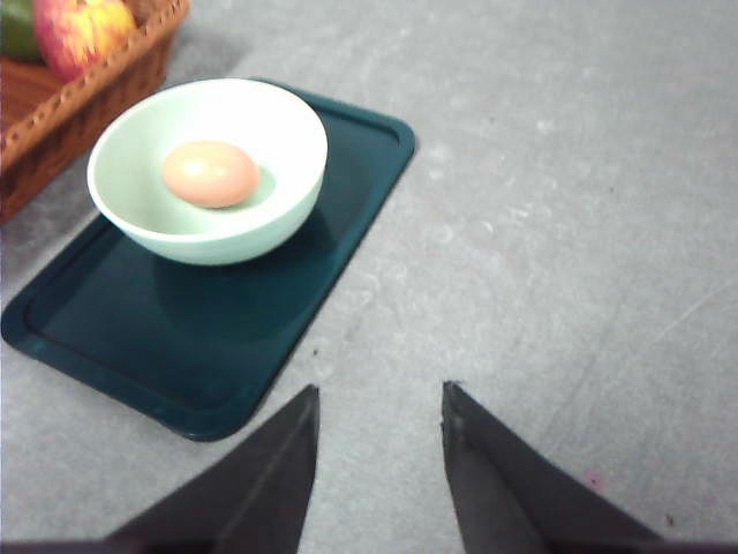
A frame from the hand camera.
Give the depth of the spot at (181,316) relative to the camera. Give it in m. A rough figure will do.
Answer: 0.31 m.
Say whether the spot at (416,223) sits closer to the lens than the spot at (125,438) does. Write 1 for yes and 0 for no.
Answer: 0
The spot at (416,223) to the spot at (476,74), how far? Give it in m. A rough figure will do.
Answer: 0.17 m.
Report the depth value at the spot at (405,102). Give it in m. A rough figure will do.
Answer: 0.42 m.
What is the depth value of the spot at (434,49)? Give it in m. A rough figure will do.
Answer: 0.47 m.
Give me the range from the camera to the spot at (476,74). Give it in m. A rough figure will do.
Answer: 0.44 m.
How far off is the spot at (185,29) from whoever took this picture? Give it in m. A rough figure will do.
Answer: 0.48 m.
